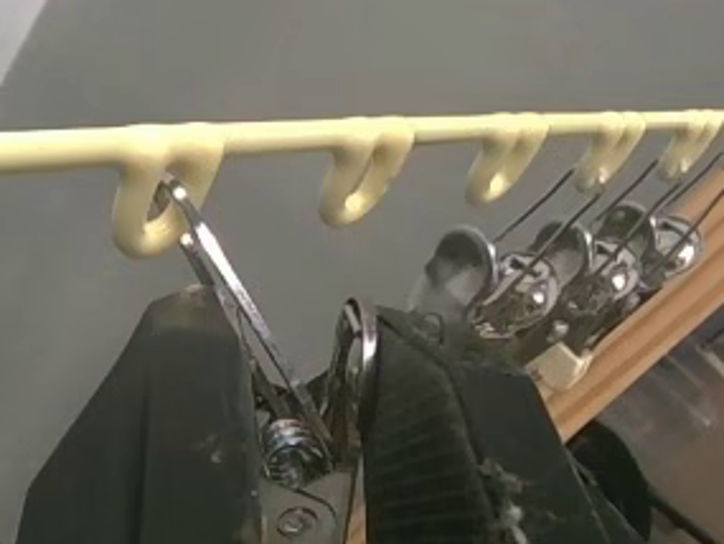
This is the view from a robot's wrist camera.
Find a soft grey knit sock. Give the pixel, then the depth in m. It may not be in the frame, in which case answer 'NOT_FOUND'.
NOT_FOUND
